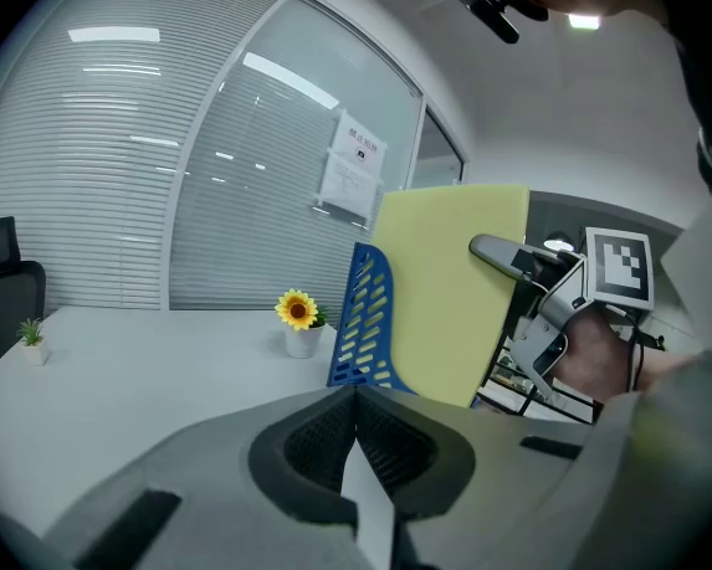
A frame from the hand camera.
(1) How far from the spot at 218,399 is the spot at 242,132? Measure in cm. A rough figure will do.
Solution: 82 cm
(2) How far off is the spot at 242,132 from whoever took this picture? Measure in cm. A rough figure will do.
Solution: 51 cm
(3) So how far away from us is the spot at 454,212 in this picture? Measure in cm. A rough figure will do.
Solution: 22 cm
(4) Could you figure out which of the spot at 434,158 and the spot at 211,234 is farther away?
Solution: The spot at 434,158
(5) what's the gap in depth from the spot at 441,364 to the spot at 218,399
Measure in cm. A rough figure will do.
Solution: 5 cm
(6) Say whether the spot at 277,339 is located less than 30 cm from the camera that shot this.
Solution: No
